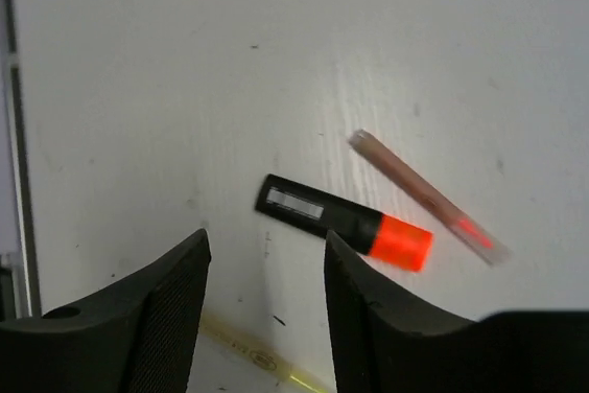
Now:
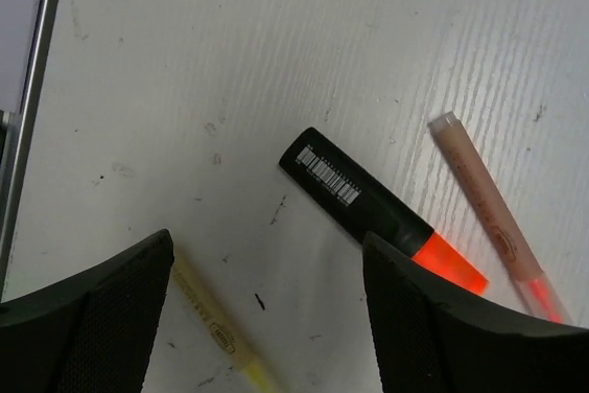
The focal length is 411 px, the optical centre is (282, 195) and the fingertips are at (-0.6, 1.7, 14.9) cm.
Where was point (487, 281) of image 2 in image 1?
[431, 233]
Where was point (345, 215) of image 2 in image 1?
[319, 227]
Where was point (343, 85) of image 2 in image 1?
[279, 136]
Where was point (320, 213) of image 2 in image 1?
[299, 234]
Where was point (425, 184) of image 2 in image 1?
[364, 184]
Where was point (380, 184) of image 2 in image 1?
[334, 196]
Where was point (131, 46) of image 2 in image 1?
[101, 163]
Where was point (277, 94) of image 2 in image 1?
[233, 160]
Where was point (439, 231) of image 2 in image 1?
[386, 212]
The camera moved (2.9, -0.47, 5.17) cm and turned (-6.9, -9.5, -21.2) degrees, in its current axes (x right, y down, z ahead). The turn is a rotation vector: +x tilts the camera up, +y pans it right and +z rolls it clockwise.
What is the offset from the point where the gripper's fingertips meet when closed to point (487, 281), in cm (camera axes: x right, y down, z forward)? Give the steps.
Same point in image 1: (431, 233)
Lens distortion: small
With the camera's turn undone = (431, 233) rotated by (6.9, 9.5, 21.2) degrees = (493, 253)
Disparity in y = 253 - 281 = -28 px
Pixels from centre = 253 - 195 = 58 px
Depth = (focal length * move down - pixels from centre * move ahead) / disparity = (411 * (-0.47) - 58 * 5.17) / (-28) = (-193.17 - 299.86) / (-28) = -493.03 / (-28) = 17.6 cm
Right of the camera = (x - centre x) * depth / focal length = (487 - 282) * 17.6 / 411 = 8.8 cm
Down from the camera = (y - centre y) * depth / focal length = (281 - 195) * 17.6 / 411 = 3.7 cm
Offset = (right, down, depth) - fingertips = (8.8, 3.7, 17.6) - (-0.6, 1.7, 14.9) = (9.4, 2.0, 2.7) cm
Would the fingertips close on that exact spot? no
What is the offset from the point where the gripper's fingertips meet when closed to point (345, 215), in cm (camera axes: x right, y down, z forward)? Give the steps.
Same point in image 1: (319, 227)
Lens distortion: small
With the camera's turn undone = (319, 227) rotated by (6.9, 9.5, 21.2) degrees = (382, 203)
Disparity in x = 382 - 345 = 37 px
Pixels from centre = 382 - 282 = 100 px
Depth = (focal length * move right - pixels from centre * move ahead) / disparity = (411 * 2.9 - 100 * 5.17) / 37 = (1191.9 - 517) / 37 = 674.9 / 37 = 18.2 cm
Right of the camera = (x - centre x) * depth / focal length = (345 - 282) * 18.2 / 411 = 2.8 cm
Down from the camera = (y - centre y) * depth / focal length = (215 - 195) * 18.2 / 411 = 0.9 cm
Offset = (right, down, depth) - fingertips = (2.8, 0.9, 18.2) - (-0.6, 1.7, 14.9) = (3.4, -0.8, 3.3) cm
Would the fingertips close on that exact spot? no
